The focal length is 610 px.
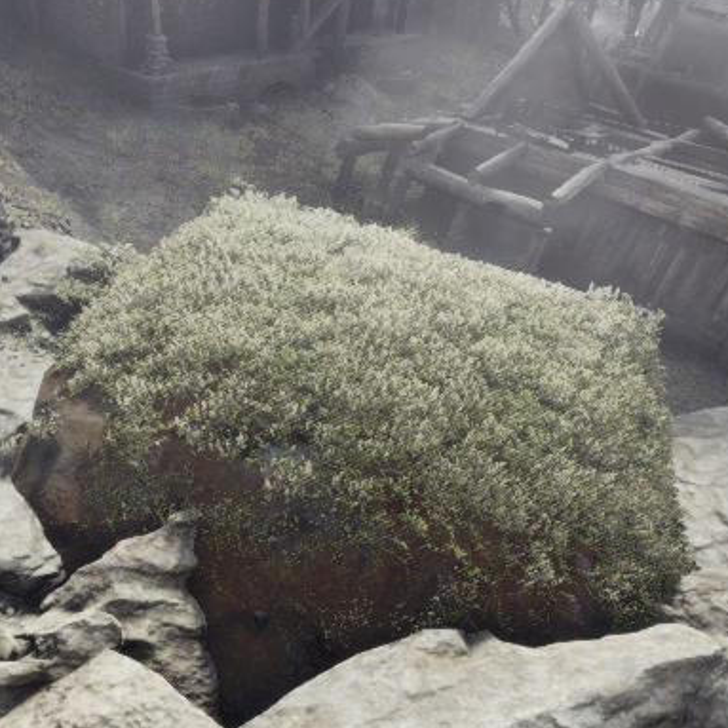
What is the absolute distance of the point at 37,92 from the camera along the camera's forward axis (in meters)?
19.9

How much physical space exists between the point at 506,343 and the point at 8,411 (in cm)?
686

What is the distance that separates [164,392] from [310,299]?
2581 mm

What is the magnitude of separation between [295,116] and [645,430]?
1997cm

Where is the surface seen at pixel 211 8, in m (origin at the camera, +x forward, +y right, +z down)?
(24.42, -6.14, -13.99)

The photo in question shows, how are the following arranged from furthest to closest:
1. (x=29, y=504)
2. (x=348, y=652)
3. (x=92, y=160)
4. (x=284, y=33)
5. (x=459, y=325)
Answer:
(x=284, y=33)
(x=92, y=160)
(x=459, y=325)
(x=29, y=504)
(x=348, y=652)

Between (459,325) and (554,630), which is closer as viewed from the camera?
(554,630)

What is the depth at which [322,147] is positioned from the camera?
23404 millimetres

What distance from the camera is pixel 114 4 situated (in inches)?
825

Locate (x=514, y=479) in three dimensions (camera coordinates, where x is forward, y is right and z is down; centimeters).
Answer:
(745, 176, 141)

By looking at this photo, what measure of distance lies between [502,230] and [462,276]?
373 inches

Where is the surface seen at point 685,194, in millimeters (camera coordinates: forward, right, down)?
(16117, 7740, -4072)

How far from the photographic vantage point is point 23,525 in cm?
644

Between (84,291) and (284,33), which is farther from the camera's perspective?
(284,33)

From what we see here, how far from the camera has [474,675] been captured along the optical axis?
229 inches

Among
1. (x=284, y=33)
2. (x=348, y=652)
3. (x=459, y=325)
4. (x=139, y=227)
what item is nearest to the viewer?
(x=348, y=652)

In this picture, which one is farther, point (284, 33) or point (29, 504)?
point (284, 33)

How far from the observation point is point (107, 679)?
16.8 ft

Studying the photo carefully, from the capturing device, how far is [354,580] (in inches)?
258

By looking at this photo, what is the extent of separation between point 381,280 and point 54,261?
5752 mm

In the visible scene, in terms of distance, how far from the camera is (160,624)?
601cm

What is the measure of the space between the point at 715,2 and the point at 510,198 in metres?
20.4

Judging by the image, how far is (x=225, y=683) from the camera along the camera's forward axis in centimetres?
609
